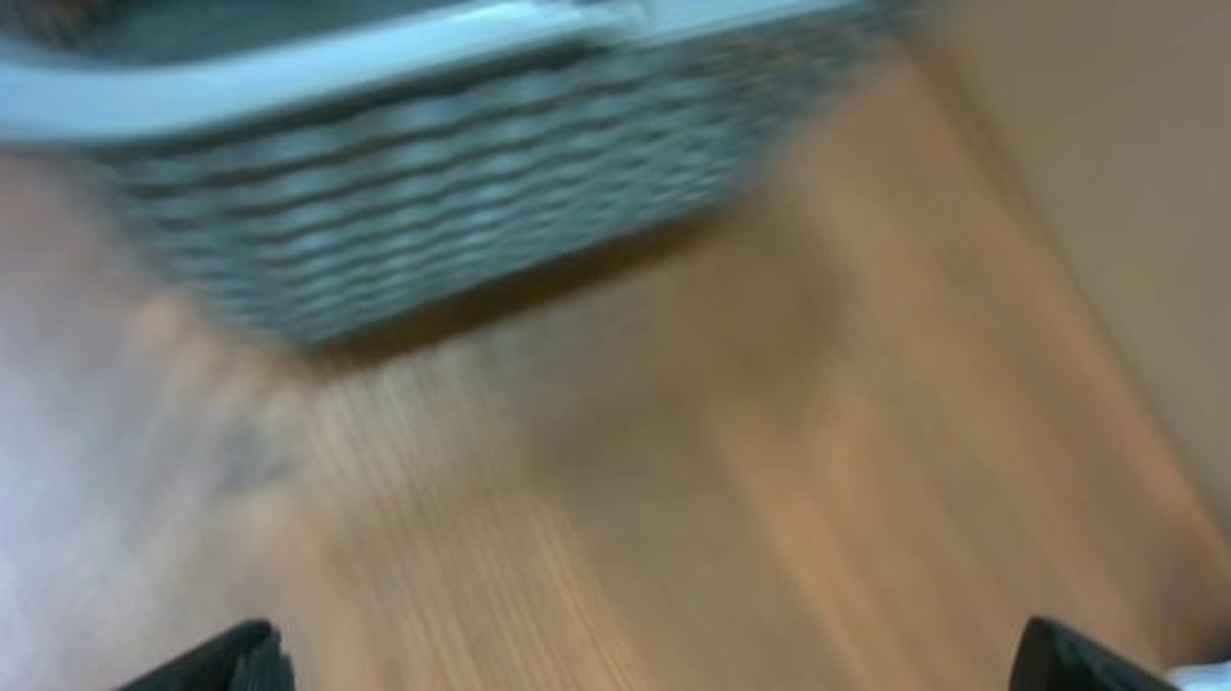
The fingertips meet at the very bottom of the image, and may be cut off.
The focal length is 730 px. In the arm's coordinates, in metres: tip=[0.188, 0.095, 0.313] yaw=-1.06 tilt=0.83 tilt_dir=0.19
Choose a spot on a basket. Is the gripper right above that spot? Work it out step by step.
Basket: at (355, 154)
Going straight down, the gripper lands at: (446, 646)
Offset right in the image: about -0.057 m
Offset up in the image: about 0.138 m
Image right, in the arm's axes = (cos(yaw), sin(yaw)) = (cos(-1.06), sin(-1.06)) = (0.489, -0.872)
Image up, in the arm's axes = (-sin(yaw), cos(yaw)) = (0.872, 0.489)
Move = offset right * image right + offset up * image up = -0.057 * (0.489, -0.872) + 0.138 * (0.872, 0.489) = (0.092, 0.117) m
Target = tip + move = (0.188, 0.095) + (0.092, 0.117) = (0.280, 0.212) m
Length of the move = sqrt(0.092^2 + 0.117^2) = 0.149 m
Lined up (within 0.02 m)? 0.149 >= 0.02, so no
